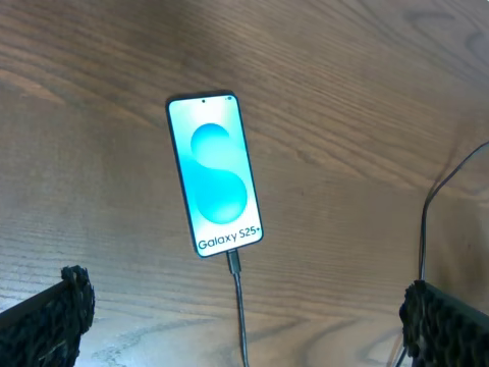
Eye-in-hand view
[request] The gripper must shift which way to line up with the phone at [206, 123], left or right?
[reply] left
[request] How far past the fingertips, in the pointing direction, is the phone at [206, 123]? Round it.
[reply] about 0.25 metres
